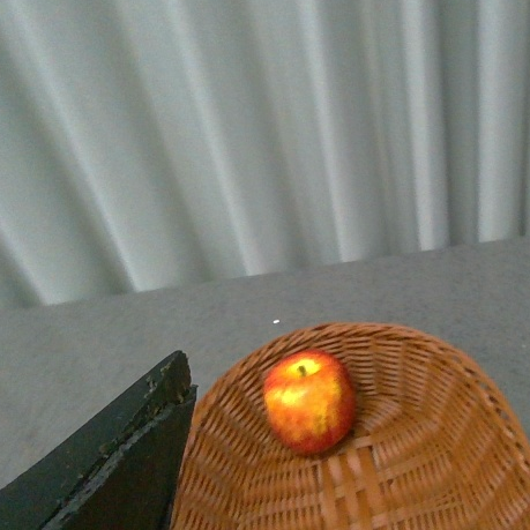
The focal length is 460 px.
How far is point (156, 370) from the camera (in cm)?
8.7
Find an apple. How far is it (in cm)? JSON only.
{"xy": [307, 386], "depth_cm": 33.2}
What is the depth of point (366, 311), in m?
0.536
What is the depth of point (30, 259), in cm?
61.1
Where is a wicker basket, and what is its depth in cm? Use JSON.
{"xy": [437, 454], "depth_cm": 34.5}
